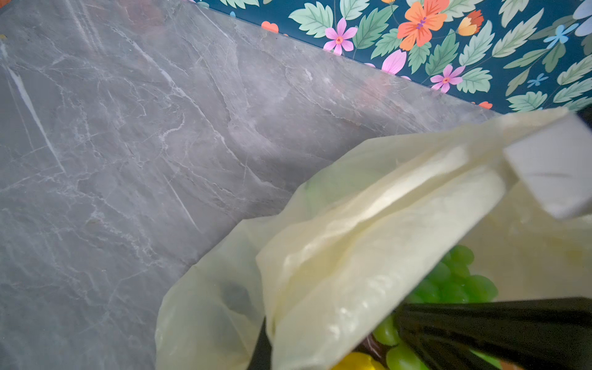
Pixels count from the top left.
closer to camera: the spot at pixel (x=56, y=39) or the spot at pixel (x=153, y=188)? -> the spot at pixel (x=153, y=188)
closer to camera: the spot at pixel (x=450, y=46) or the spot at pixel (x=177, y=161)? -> the spot at pixel (x=177, y=161)
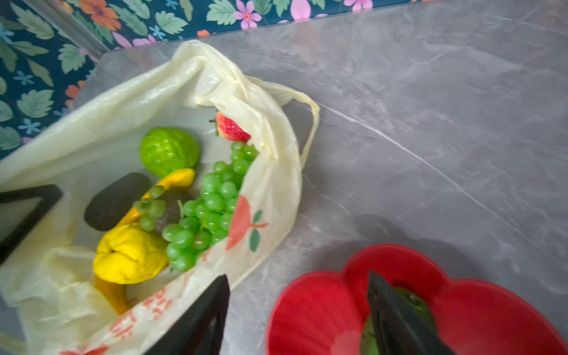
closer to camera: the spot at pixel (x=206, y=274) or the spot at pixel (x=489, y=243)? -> the spot at pixel (x=206, y=274)
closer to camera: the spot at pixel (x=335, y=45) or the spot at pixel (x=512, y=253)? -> the spot at pixel (x=512, y=253)
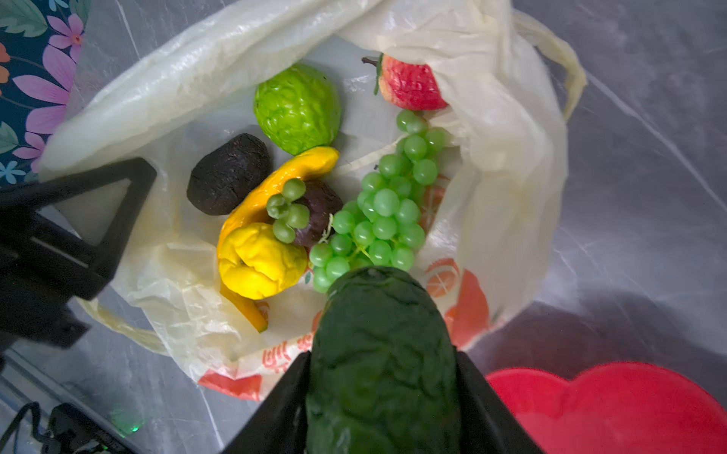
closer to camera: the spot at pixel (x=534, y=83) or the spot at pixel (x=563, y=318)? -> the spot at pixel (x=534, y=83)
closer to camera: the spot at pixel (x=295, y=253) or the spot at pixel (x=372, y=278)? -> the spot at pixel (x=372, y=278)
